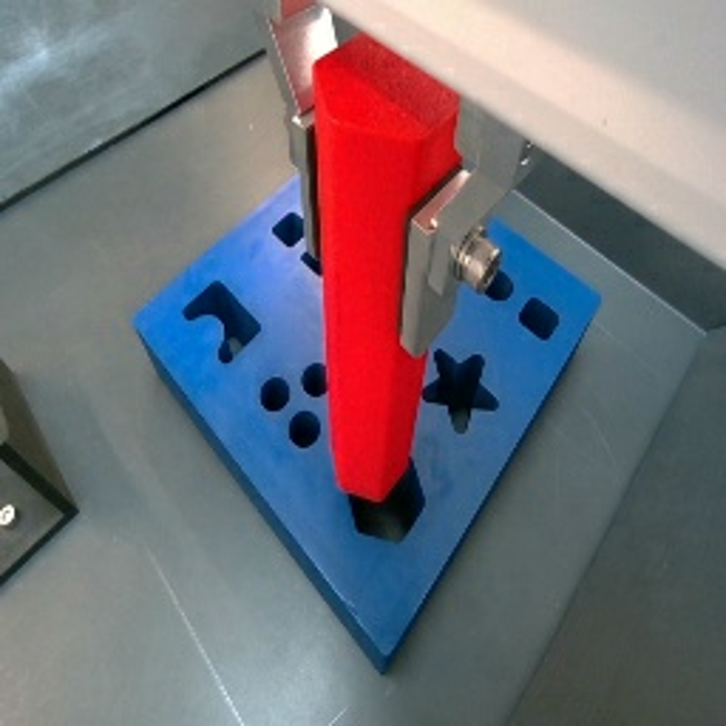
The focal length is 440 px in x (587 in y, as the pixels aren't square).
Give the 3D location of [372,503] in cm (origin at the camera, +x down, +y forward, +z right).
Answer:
(6.9, 28.8, 1.2)

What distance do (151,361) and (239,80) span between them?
0.313m

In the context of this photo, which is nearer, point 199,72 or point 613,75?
point 613,75

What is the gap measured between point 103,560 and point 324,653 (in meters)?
0.147

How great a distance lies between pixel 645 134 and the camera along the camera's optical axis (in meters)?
0.062

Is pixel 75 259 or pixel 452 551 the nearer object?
pixel 452 551

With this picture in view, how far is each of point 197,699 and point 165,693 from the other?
1.8cm

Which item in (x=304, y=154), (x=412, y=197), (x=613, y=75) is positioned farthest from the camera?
(x=304, y=154)

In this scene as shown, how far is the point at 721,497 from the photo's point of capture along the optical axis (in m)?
0.244

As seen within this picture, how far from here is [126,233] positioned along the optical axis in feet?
1.328

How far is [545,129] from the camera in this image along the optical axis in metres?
0.073

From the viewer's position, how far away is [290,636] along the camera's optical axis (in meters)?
0.256

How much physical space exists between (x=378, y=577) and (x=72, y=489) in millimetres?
218

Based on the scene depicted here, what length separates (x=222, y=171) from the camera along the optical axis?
1.448 feet

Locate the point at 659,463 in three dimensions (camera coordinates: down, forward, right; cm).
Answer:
(4.9, 28.3, 19.7)

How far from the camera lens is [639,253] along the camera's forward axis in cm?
36.4

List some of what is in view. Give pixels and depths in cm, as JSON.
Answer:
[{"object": "board", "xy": [233, 426], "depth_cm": 26.0}]

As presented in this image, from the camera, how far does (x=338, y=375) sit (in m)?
0.164
